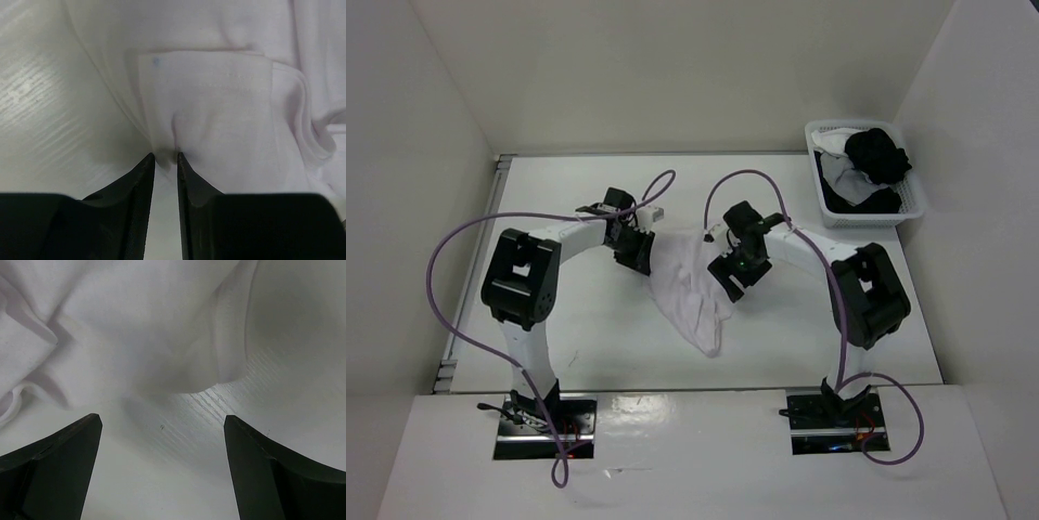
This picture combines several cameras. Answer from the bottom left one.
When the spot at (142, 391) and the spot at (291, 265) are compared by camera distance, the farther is the spot at (142, 391).
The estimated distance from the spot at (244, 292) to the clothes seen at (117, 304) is 6.3 centimeters.
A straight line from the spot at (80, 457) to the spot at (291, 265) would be 12.7 centimeters long.
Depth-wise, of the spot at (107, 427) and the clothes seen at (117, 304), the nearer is the clothes seen at (117, 304).
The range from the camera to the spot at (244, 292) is 13.0 centimeters.
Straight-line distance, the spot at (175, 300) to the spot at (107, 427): 10.3 centimeters.
